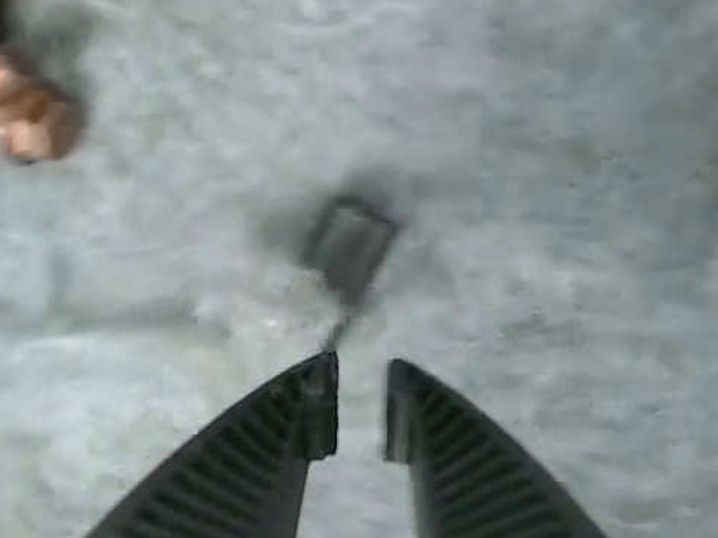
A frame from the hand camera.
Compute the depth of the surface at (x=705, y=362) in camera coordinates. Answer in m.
The depth is 0.161 m.
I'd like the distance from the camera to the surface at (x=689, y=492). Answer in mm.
About 169 mm from the camera.
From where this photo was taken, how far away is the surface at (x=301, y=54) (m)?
It's 0.157 m away.
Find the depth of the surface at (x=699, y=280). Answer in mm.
About 157 mm.
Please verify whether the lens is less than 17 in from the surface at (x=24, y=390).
Yes
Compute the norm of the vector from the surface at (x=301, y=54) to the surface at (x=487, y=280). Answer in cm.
Best guess: 7.0 cm.
